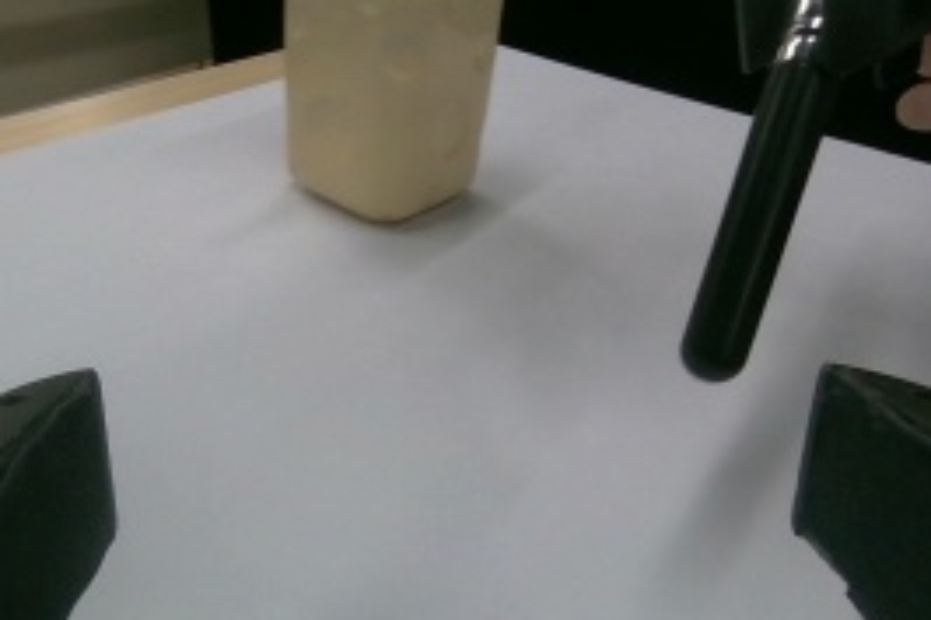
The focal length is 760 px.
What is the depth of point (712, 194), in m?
0.433
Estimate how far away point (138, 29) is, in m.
1.604
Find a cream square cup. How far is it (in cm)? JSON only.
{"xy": [390, 8], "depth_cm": 30.7}
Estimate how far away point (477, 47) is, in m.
0.345
